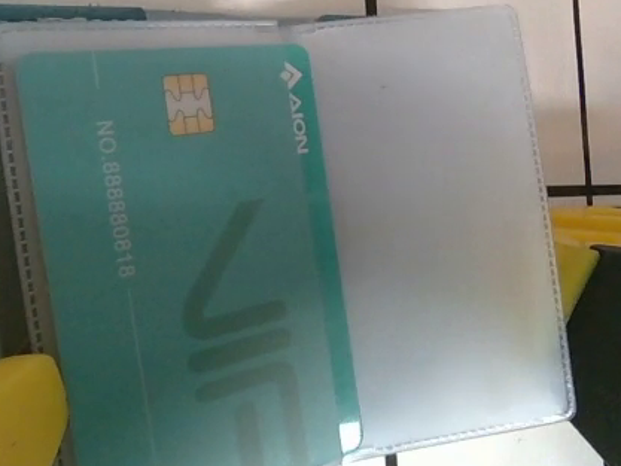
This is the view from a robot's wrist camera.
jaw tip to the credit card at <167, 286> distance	35 mm
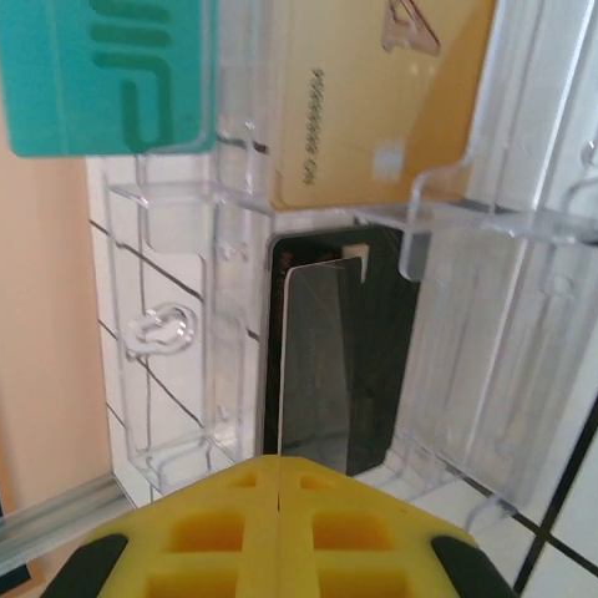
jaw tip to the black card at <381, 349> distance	72 mm
